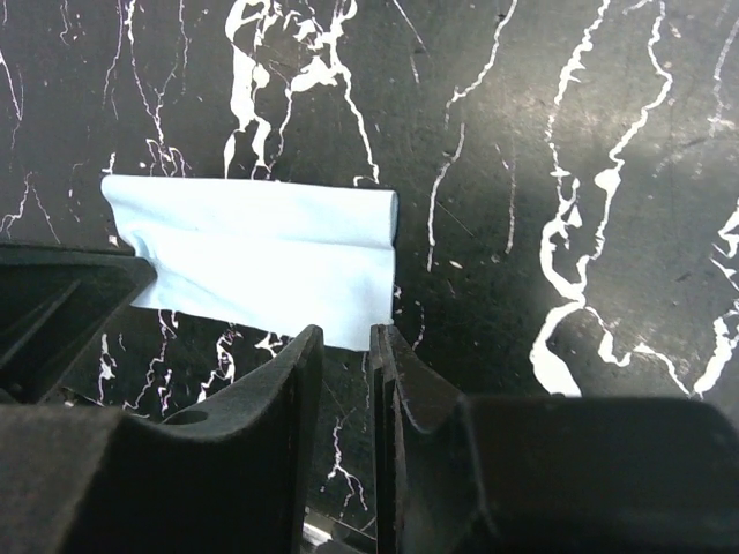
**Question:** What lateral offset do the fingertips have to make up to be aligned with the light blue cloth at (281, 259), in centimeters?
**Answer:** I need to move sideways to line up with the light blue cloth at (281, 259), and the move is 2.9 centimeters to the left.

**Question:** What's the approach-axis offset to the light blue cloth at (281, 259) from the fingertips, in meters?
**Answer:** Projected onto the approach axis, the distance from the fingertips to the light blue cloth at (281, 259) comes to 0.048 meters.

